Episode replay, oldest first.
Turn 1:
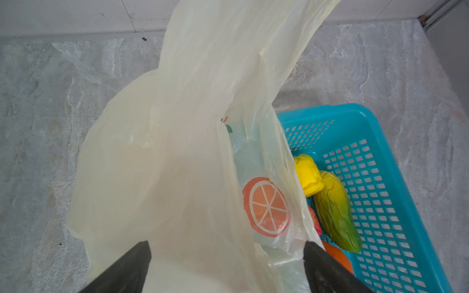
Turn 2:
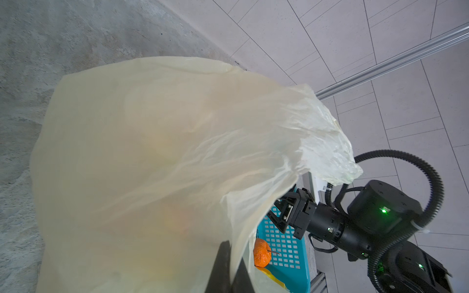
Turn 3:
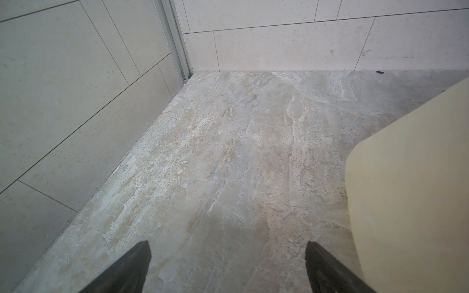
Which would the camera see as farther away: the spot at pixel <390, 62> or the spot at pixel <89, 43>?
the spot at pixel <390, 62>
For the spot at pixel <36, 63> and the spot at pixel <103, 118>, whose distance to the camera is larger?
the spot at pixel <103, 118>
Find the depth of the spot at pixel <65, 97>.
22 centimetres
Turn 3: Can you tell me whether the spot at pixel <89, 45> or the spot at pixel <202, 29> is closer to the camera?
the spot at pixel <89, 45>
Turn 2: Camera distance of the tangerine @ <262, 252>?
39 centimetres
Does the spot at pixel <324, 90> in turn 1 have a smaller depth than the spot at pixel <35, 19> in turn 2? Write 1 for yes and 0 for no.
0
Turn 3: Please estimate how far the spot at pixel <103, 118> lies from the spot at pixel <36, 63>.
9 centimetres
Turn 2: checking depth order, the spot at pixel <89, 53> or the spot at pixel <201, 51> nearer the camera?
the spot at pixel <89, 53>
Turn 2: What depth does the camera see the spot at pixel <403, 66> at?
62 centimetres
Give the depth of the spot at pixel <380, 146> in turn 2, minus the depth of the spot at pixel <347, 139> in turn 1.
39 centimetres
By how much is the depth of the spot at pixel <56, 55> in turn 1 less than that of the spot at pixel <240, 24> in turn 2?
12 centimetres
